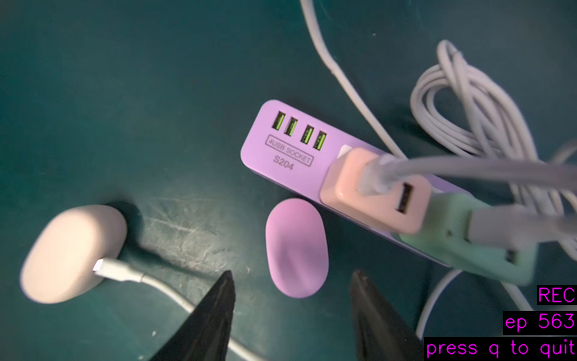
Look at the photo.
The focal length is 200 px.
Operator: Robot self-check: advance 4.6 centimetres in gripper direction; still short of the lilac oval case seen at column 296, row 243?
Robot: nope
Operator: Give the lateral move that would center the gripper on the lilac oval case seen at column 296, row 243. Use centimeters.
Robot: right by 0.4 centimetres
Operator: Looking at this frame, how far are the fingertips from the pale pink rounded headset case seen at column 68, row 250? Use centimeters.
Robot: 14.5 centimetres
